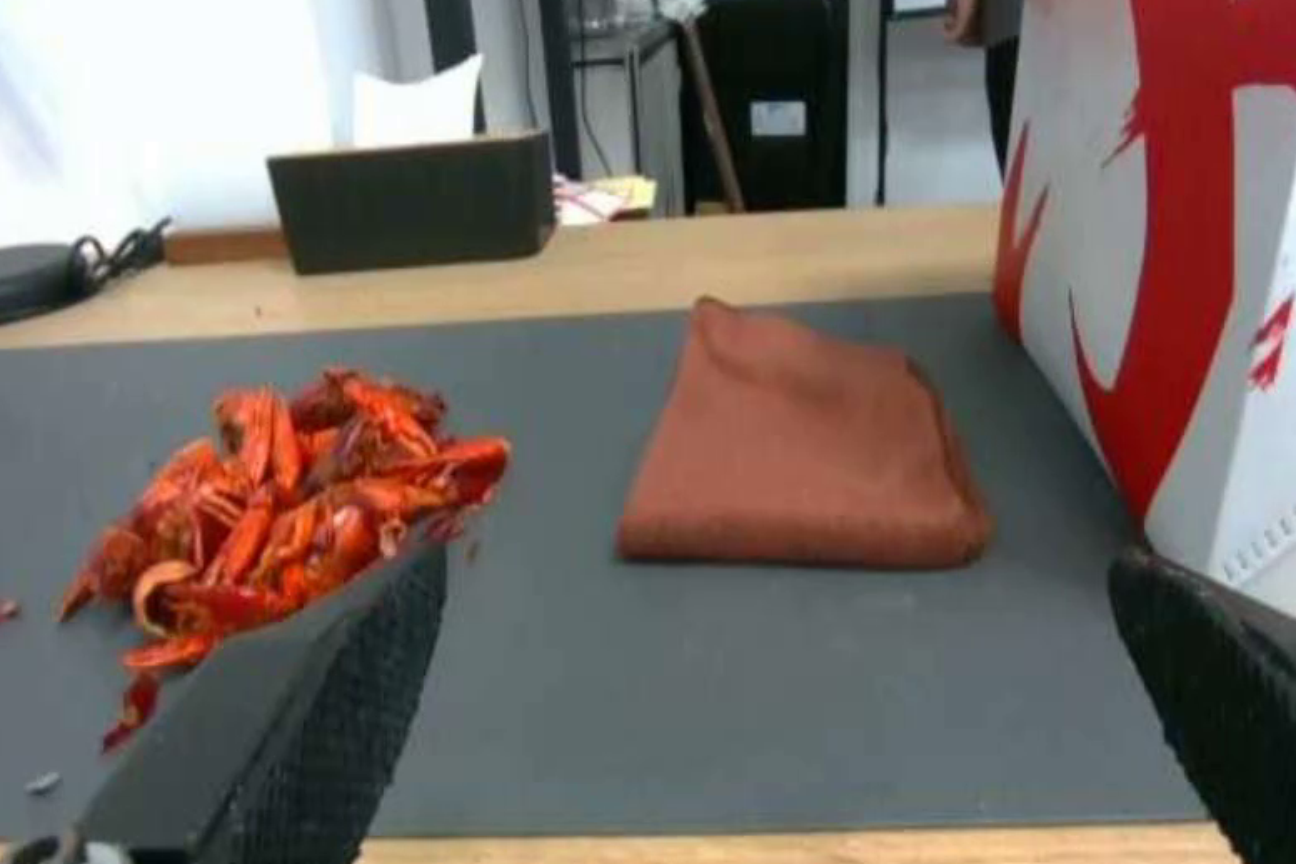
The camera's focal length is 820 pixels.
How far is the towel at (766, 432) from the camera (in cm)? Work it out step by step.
Physical size ~ 13.8 cm
Edges: (656, 428), (955, 439)
Size in pixels = sqrt((955 - 656)**2 + (439 - 428)**2) = 299 px
Depth = focal length * physical size / size in pixels = 820 * 13.8 / 299 = 37.8 cm
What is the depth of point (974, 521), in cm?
32.5
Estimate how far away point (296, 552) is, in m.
0.307
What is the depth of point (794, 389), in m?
0.424
